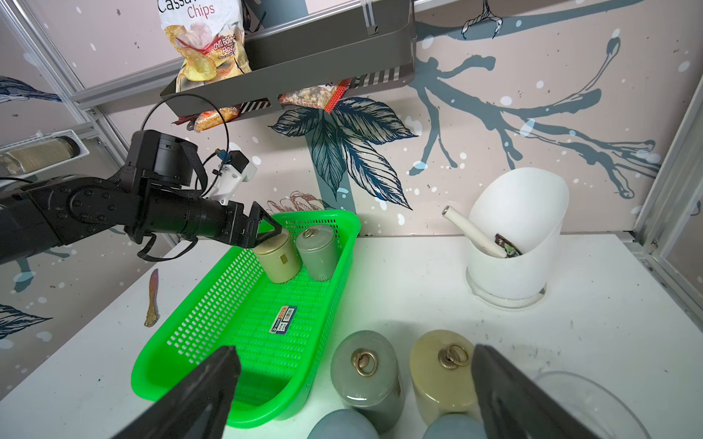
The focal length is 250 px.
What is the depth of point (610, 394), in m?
0.216
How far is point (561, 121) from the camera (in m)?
0.443
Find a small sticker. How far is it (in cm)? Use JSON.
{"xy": [279, 328], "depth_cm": 44.7}
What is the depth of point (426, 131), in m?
0.505
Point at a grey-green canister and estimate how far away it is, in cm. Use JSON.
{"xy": [316, 243], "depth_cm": 47.7}
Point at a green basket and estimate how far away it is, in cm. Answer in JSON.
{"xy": [228, 313], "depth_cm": 47.7}
